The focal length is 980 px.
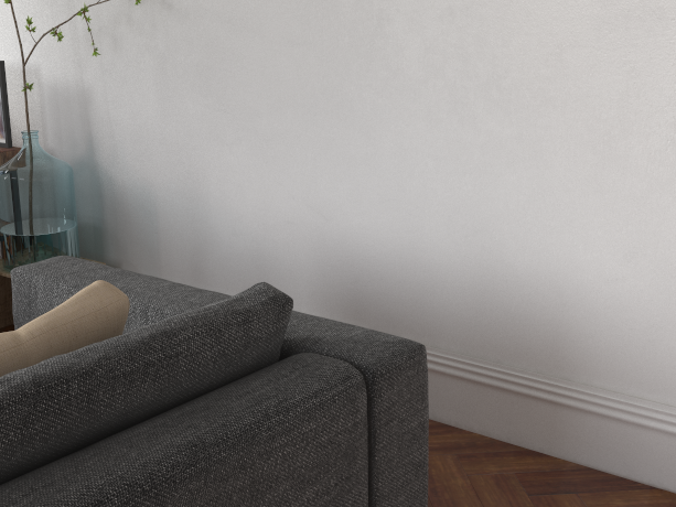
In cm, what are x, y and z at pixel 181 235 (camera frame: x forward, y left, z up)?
(381, 62, 7)

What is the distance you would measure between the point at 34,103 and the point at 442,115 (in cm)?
209

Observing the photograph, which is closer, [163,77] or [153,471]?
[153,471]

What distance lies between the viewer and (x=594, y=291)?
279 cm

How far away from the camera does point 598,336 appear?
281cm

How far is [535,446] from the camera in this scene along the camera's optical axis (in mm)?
3001

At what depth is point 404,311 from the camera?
10.5 ft

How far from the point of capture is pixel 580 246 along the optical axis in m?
2.78

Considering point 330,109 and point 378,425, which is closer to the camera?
point 378,425

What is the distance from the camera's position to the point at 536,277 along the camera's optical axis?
114 inches

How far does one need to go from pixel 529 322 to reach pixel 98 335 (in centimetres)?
153

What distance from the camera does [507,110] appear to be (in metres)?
2.83

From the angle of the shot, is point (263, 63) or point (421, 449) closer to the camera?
point (421, 449)

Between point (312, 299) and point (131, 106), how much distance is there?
3.64ft

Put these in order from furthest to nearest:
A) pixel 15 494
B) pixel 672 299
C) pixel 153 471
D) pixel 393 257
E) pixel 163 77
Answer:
pixel 163 77, pixel 393 257, pixel 672 299, pixel 153 471, pixel 15 494

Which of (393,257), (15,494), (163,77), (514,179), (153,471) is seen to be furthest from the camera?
(163,77)

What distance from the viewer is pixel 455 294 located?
10.1ft

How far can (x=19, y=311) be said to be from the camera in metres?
2.63

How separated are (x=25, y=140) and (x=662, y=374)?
8.19ft

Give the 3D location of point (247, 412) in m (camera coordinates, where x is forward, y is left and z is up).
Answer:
(1.69, 0.16, -0.28)

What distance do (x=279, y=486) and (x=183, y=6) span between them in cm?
229

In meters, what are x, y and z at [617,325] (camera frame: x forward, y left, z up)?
(2.77, -0.77, -0.20)

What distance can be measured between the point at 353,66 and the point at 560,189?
31.0 inches
